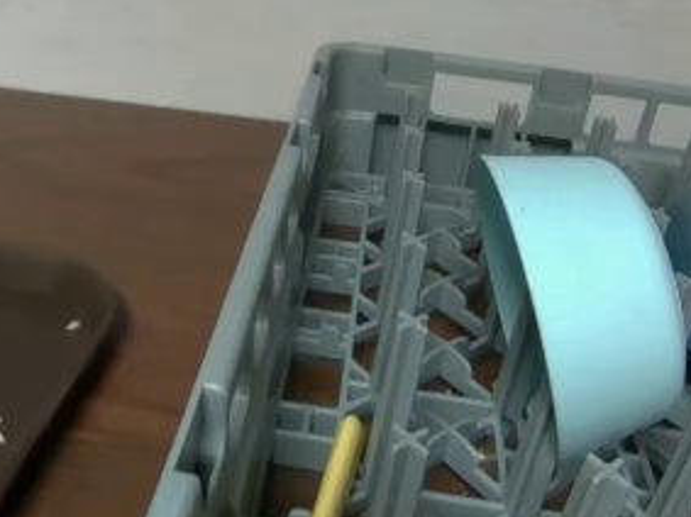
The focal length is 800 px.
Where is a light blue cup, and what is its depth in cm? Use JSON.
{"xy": [575, 247], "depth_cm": 25.1}
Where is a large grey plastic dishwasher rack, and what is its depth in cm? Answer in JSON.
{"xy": [365, 237], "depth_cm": 45.5}
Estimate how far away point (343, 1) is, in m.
0.57
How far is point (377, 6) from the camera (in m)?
0.57
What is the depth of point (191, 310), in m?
0.41
